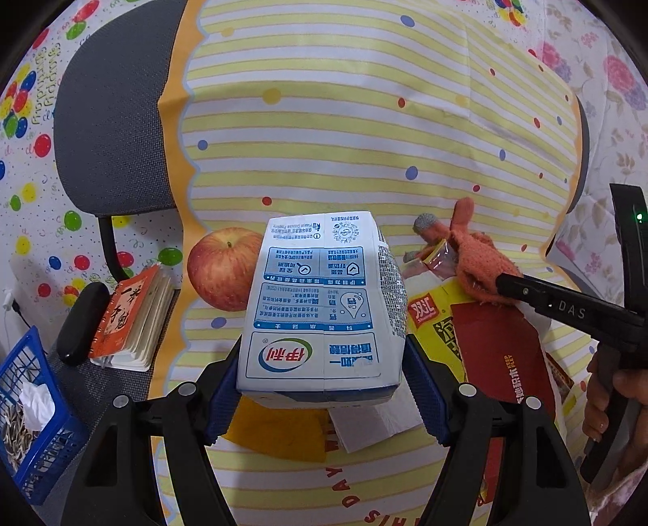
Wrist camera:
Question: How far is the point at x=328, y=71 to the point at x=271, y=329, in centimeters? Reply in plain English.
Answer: Going straight from the point at x=328, y=71 to the point at x=271, y=329 covers 19.5 cm.

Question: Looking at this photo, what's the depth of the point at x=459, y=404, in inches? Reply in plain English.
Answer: The depth of the point at x=459, y=404 is 2.5 in.

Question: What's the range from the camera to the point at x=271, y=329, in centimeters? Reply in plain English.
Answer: In this image, the depth of the point at x=271, y=329 is roughly 9.9 cm.

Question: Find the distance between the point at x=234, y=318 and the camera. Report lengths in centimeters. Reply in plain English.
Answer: The distance from the camera to the point at x=234, y=318 is 21.4 cm.

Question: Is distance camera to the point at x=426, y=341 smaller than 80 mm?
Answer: no

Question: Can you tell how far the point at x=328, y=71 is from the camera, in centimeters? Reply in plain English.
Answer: The point at x=328, y=71 is at a depth of 15.1 cm.

